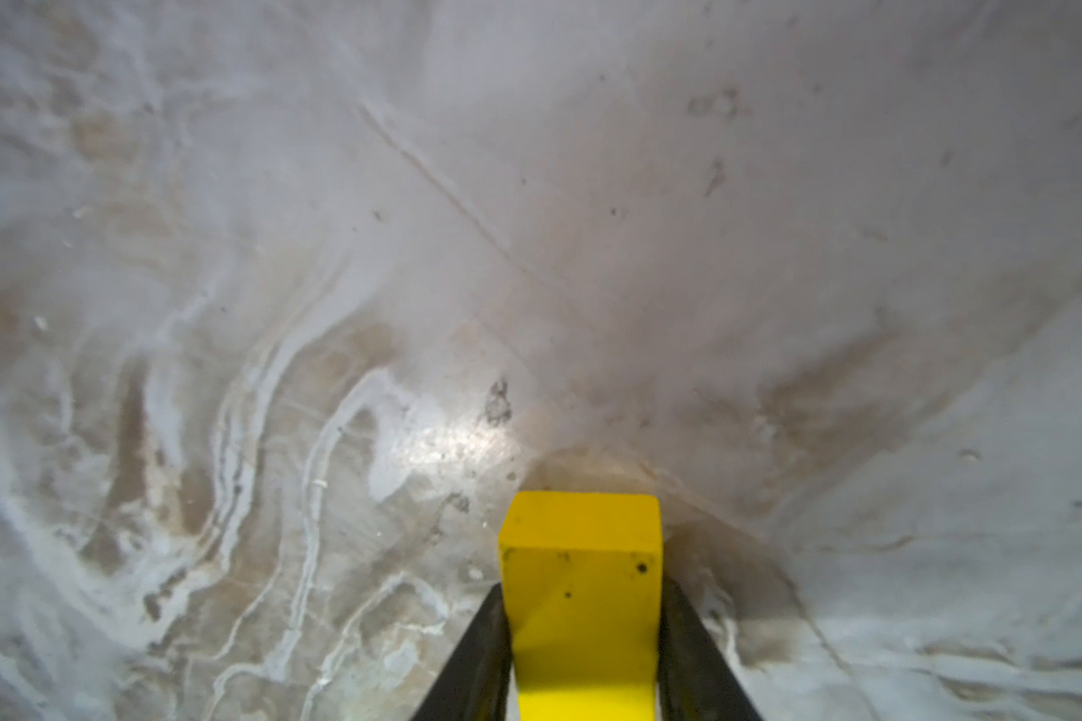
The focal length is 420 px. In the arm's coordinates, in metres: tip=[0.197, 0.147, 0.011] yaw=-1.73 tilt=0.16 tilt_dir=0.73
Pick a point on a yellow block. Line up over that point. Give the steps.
Yellow block: pixel (580, 543)
Where the gripper would land: (589, 606)
Offset right in the image: about 0.000 m
Offset up in the image: about 0.027 m
Image right, in the arm's axes = (cos(yaw), sin(yaw)) = (cos(-1.73), sin(-1.73)) = (-0.159, -0.987)
Image up, in the arm's axes = (-sin(yaw), cos(yaw)) = (0.987, -0.159)
Move = offset right * image right + offset up * image up = 0.000 * (-0.159, -0.987) + 0.027 * (0.987, -0.159) = (0.027, -0.004) m
New position = tip + move = (0.197, 0.147) + (0.027, -0.004) = (0.224, 0.143) m
Length of the move = sqrt(0.027^2 + (-0.004)^2) = 0.027 m
Lined up already (within 0.02 m)? 0.027 >= 0.02, so no
